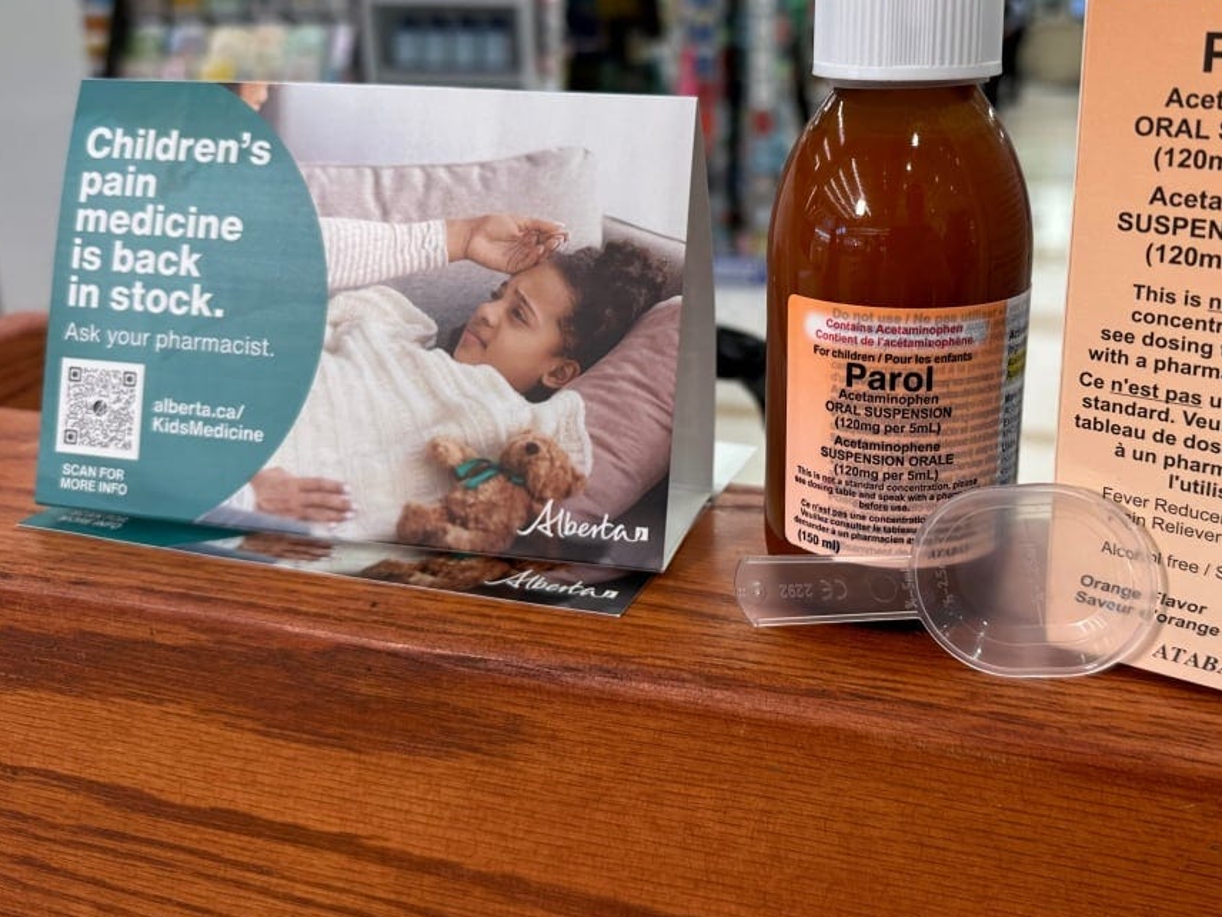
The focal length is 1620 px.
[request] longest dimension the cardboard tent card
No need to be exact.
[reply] roughly 15 centimeters
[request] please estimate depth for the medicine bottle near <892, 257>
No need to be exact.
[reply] roughly 32 centimeters
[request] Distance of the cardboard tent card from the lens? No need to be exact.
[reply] roughly 37 centimeters
